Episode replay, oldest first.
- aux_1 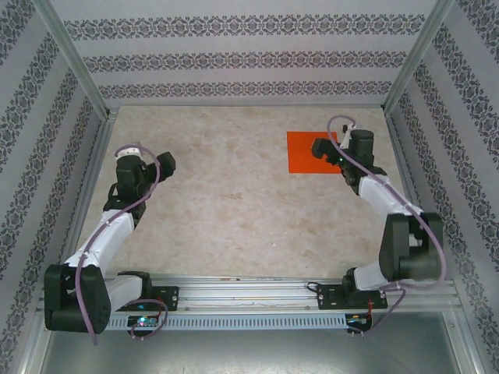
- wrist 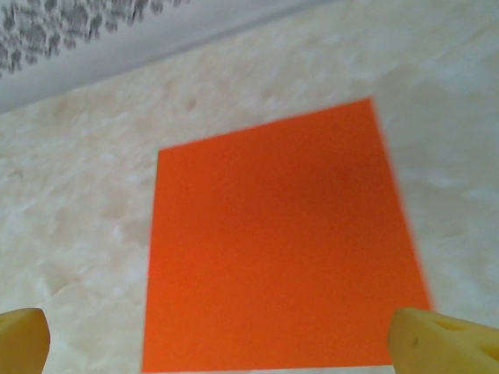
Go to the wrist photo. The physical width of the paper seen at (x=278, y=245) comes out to 19.5 centimetres.
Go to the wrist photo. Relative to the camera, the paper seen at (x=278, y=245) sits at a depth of 25.4 centimetres.
